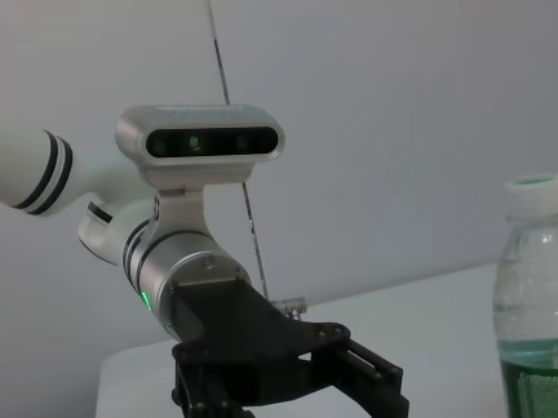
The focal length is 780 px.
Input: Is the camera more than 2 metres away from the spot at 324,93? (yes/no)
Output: no
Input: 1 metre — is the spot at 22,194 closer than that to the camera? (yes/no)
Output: yes
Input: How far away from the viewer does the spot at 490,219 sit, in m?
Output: ~0.946 metres
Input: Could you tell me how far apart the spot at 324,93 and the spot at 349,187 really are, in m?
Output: ~0.112 metres
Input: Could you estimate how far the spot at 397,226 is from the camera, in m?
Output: ~0.930 metres
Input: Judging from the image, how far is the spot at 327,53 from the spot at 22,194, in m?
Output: ~0.465 metres
